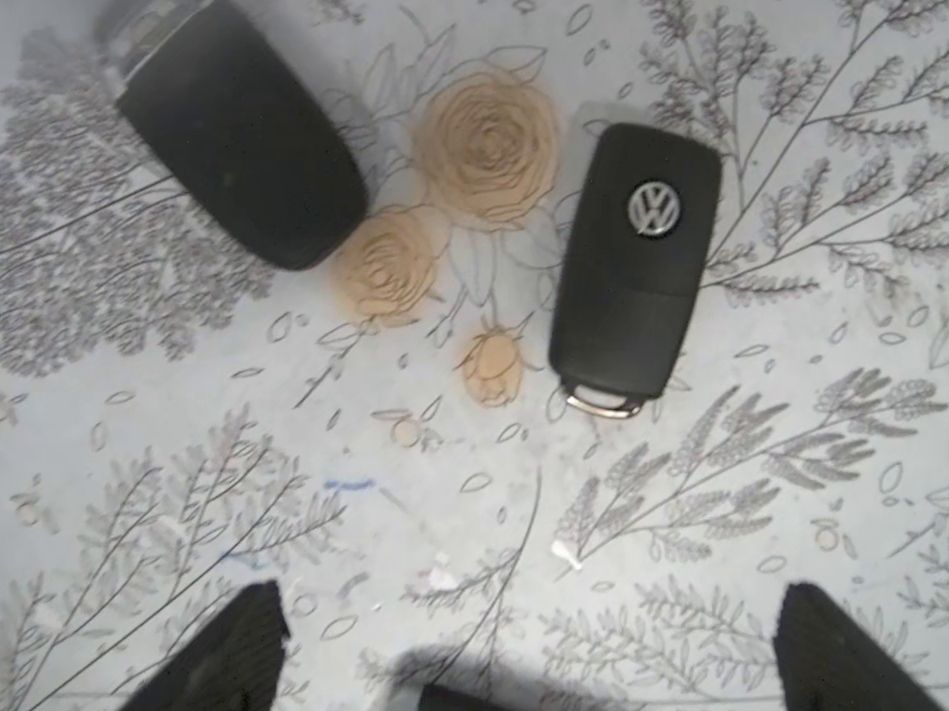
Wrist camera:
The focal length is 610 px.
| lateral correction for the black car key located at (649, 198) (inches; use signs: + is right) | 1.1 |
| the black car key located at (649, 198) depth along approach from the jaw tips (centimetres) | 7.9 |
